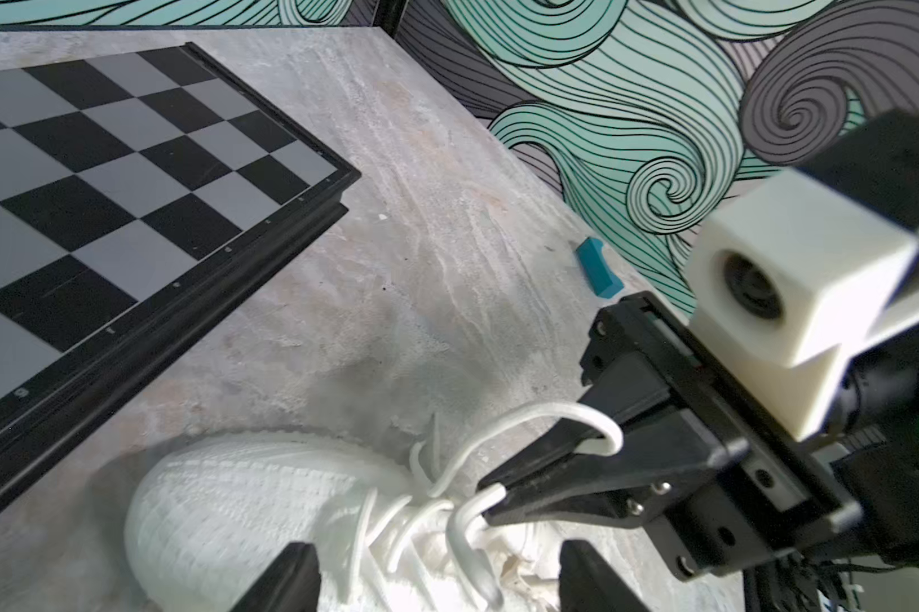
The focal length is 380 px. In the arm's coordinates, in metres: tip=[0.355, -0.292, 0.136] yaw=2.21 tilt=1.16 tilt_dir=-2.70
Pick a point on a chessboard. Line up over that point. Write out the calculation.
Chessboard: at (115, 189)
Where the gripper would land: (358, 592)
Error right in the image ≈ -0.152 m
Error up in the image ≈ 0.166 m
Image right, in the arm's axes = (cos(yaw), sin(yaw)) = (cos(2.21), sin(2.21)) = (-0.597, 0.803)
Image up, in the arm's axes = (-sin(yaw), cos(yaw)) = (-0.803, -0.597)
Move = error right × image right + error up × image up = -0.152 × (-0.597, 0.803) + 0.166 × (-0.803, -0.597) = (-0.043, -0.221) m
Goal = tip + move = (0.355, -0.292) + (-0.043, -0.221) = (0.312, -0.513) m
Length of the move = √((-0.043)² + (-0.221)²) = 0.225 m
Lined up before the move (within 0.02 m)? 0.225 ≥ 0.02, so no
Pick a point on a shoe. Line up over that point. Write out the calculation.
Shoe: at (458, 597)
Where the gripper would land: (358, 592)
Error right in the image ≈ 0.041 m
Error up in the image ≈ 0.000 m
Image right, in the arm's axes = (cos(yaw), sin(yaw)) = (cos(2.21), sin(2.21)) = (-0.597, 0.803)
Image up, in the arm's axes = (-sin(yaw), cos(yaw)) = (-0.803, -0.597)
Move = error right × image right + error up × image up = 0.041 × (-0.597, 0.803) + 0.000 × (-0.803, -0.597) = (-0.024, 0.033) m
Goal = tip + move = (0.355, -0.292) + (-0.024, 0.033) = (0.331, -0.259) m
Length of the move = √((-0.024)² + 0.033²) = 0.041 m
Lined up before the move (within 0.02 m)? 0.041 ≥ 0.02, so no
